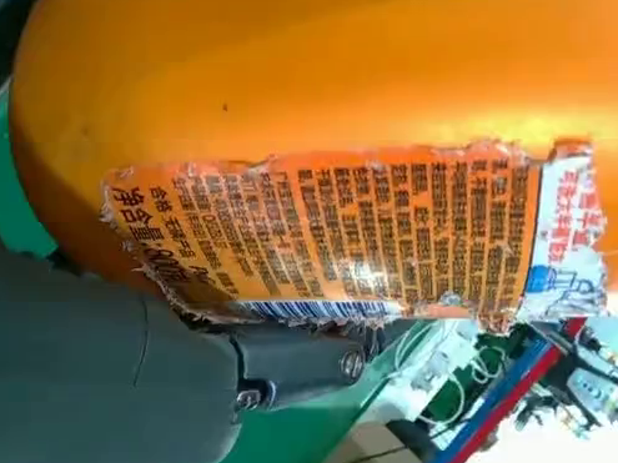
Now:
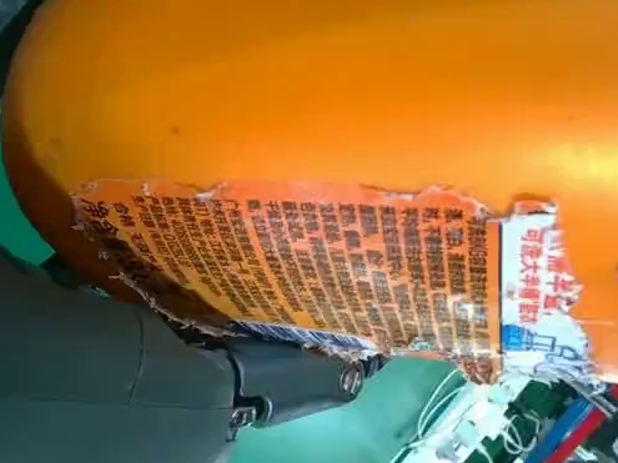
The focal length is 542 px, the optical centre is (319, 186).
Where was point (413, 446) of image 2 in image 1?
[391, 377]
